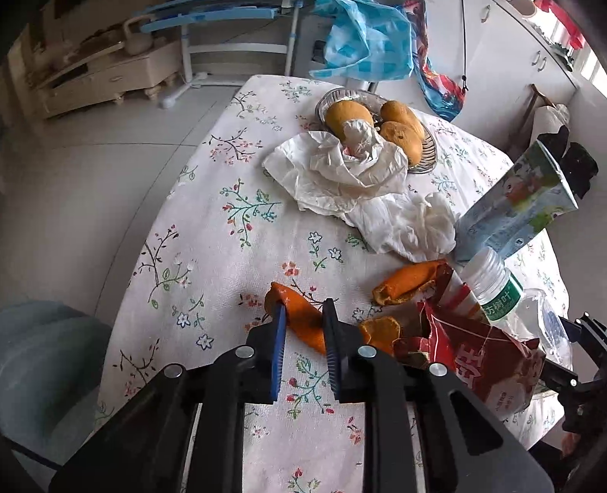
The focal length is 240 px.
> Out of pixel x=397, y=163 and pixel x=262, y=178, which is closer in?
Pixel x=397, y=163.
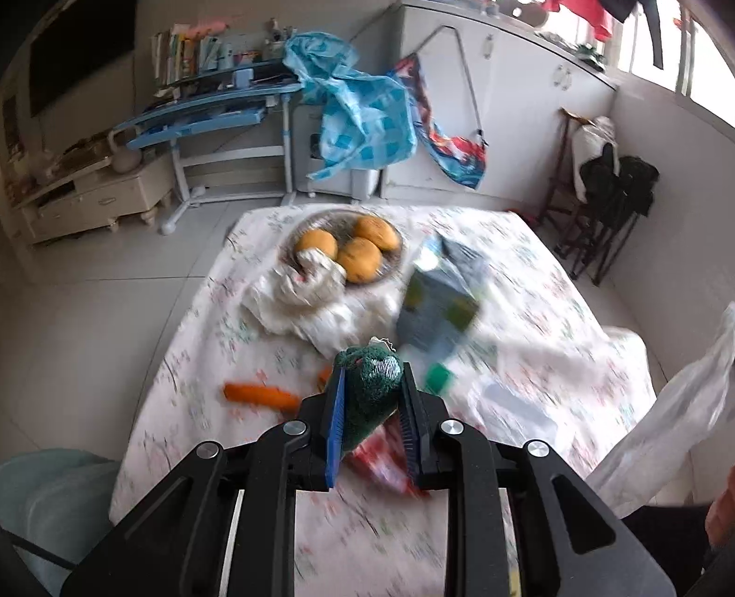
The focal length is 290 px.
> Out of pixel x=469, y=460 and pixel x=157, y=240, which is closer in?
Pixel x=469, y=460.
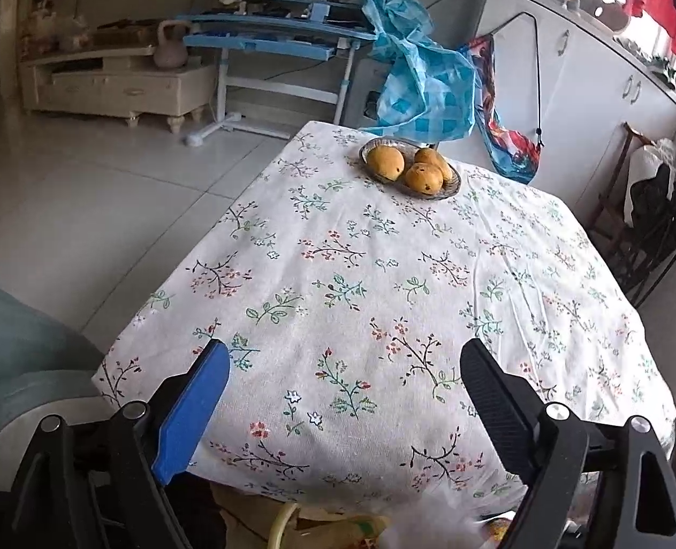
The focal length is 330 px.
> Out of pixel x=512, y=424 and pixel x=183, y=246, which is closer in?
Pixel x=512, y=424.
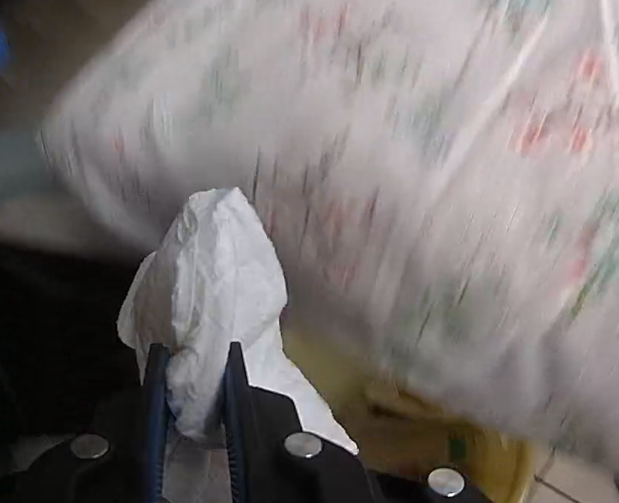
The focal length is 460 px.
> Out of pixel x=438, y=223 and pixel x=238, y=311, which is closer in?
Pixel x=238, y=311.
